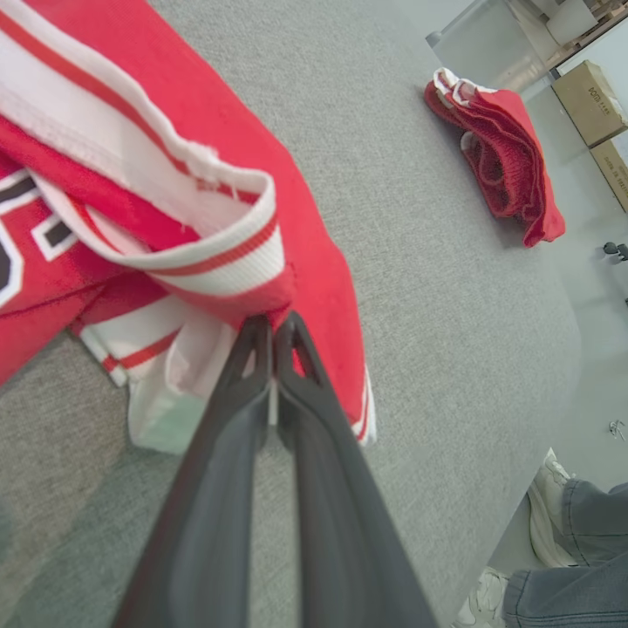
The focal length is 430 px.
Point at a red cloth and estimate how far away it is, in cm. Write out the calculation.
Pixel: (501, 151)
Opposite edges: (472, 169), (534, 133)
Size in the image = sqrt((534 - 472)**2 + (169 - 133)**2) = 72 px
True size ~ 5.6 cm
Depth = focal length * true size / size in the image = 430 * 5.6 / 72 = 33.4 cm
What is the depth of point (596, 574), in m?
0.548
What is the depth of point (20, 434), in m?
0.096
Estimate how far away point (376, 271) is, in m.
0.215
